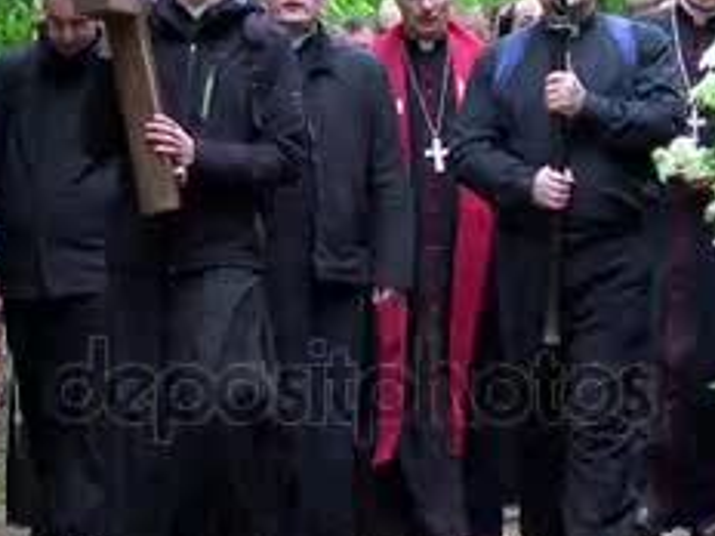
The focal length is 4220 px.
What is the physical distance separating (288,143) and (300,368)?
2656 millimetres

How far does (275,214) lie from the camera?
49.3 feet

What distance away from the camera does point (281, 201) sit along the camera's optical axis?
591 inches

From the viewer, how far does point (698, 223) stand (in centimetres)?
1722

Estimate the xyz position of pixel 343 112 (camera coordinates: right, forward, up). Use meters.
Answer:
(-0.05, 15.77, 0.58)

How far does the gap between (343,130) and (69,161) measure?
114 cm

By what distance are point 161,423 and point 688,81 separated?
4751mm

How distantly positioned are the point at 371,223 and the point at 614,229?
271 cm

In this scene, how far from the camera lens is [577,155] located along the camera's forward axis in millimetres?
13317

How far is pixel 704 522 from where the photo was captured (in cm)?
1693

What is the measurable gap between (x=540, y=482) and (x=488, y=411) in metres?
1.94

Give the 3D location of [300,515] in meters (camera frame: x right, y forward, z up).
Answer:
(-0.21, 15.43, -0.91)

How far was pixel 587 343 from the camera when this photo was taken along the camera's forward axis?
1308 cm

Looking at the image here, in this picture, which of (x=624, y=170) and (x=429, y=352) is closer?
(x=624, y=170)

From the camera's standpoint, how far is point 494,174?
13.4m

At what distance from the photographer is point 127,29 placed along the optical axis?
12372mm

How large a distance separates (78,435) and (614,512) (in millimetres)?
3554

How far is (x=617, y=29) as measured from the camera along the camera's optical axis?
537 inches

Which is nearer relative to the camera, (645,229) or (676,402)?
(645,229)

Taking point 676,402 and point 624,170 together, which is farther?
point 676,402

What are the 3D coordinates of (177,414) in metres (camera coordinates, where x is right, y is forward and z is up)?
(-0.53, 12.50, -0.43)
